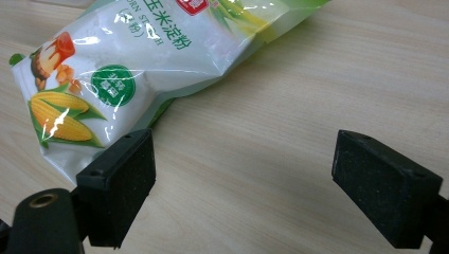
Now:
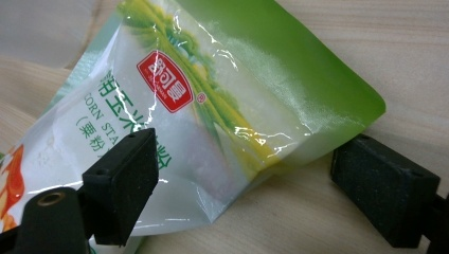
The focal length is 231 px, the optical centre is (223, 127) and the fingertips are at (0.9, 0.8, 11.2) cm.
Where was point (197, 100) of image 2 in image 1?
[212, 6]
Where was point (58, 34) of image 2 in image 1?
out of view
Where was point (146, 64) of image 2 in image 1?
out of view
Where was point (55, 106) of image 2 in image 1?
[101, 0]
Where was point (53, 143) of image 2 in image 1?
[99, 24]
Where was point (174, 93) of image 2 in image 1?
[194, 3]
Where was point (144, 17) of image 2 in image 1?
out of view
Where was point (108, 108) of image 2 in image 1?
[145, 5]
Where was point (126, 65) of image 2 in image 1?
out of view
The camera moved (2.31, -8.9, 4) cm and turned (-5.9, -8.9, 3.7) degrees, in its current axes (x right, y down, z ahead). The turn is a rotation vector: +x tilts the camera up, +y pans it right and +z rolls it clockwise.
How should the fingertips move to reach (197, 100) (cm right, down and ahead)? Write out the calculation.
Match in image 1: (212, 6)
Lens distortion: small
Without the rotation = (212, 6) rotated by (5.9, 8.9, -3.7) degrees = (239, -27)
Parallax in y = -27 - 100 = -127 px
Pixels from centre = -27 - 127 = -154 px
Depth = (focal length * move down - pixels from centre * move ahead) / parallax = (231 * (-8.9) - (-154) * 4) / (-127) = (-2055.9 - (-616)) / (-127) = -1439.9 / (-127) = 11.3 cm
Right of the camera = (x - centre x) * depth / focal length = (197 - 223) * 11.3 / 231 = -1.3 cm
Down from the camera = (y - centre y) * depth / focal length = (100 - 127) * 11.3 / 231 = -1.3 cm
From the fingertips = (right, down, depth) - fingertips = (-1.3, -1.3, 11.3) - (0.9, 0.8, 11.2) = (-2.2, -2.1, 0.1) cm
Between the fingers? no
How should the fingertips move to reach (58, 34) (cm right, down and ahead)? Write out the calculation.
Match in image 1: out of view, so can't triangulate
Estimated depth: about 18.5 cm
Right of the camera: about -13.4 cm
Down from the camera: about -7.6 cm
From the fingertips = (right, down, depth) - fingertips = (-13.4, -7.6, 18.5) - (0.9, 0.8, 11.2) = (-14.3, -8.4, 7.3) cm
Between the fingers? no
